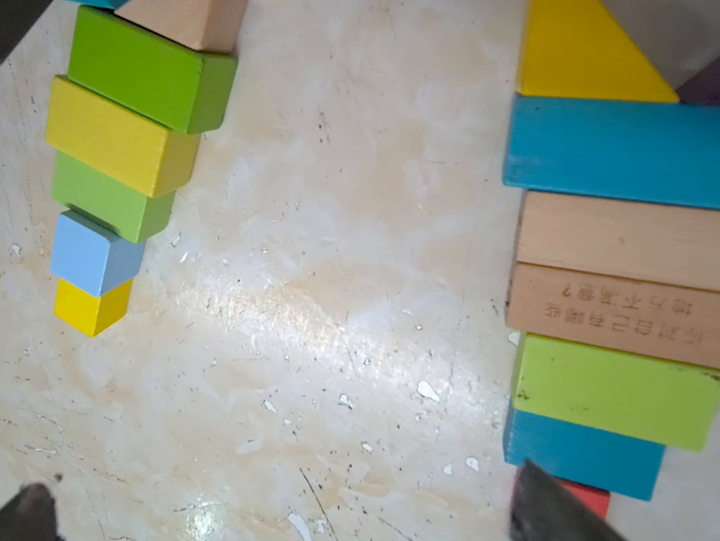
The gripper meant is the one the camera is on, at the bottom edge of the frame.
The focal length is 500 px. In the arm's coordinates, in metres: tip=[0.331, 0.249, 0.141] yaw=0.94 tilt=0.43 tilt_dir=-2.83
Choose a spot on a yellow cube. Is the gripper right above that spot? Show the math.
Yellow cube: pixel (143, 153)
Where the gripper would land: (396, 291)
Offset right in the picture ≈ -0.100 m
Offset up in the picture ≈ 0.054 m
Picture right, in the arm's axes = (cos(yaw), sin(yaw)) = (cos(0.94), sin(0.94)) = (0.590, 0.808)
Picture up, in the arm's axes = (-sin(yaw), cos(yaw)) = (-0.808, 0.590)
Move = offset right * picture right + offset up * picture up = -0.100 * (0.590, 0.808) + 0.054 * (-0.808, 0.590) = (-0.103, -0.049) m
Target = tip + move = (0.331, 0.249) + (-0.103, -0.049) = (0.228, 0.200) m
Distance to move = sqrt((-0.103)^2 + (-0.049)^2) = 0.114 m
Lined up (within 0.02 m)? 0.114 >= 0.02, so no
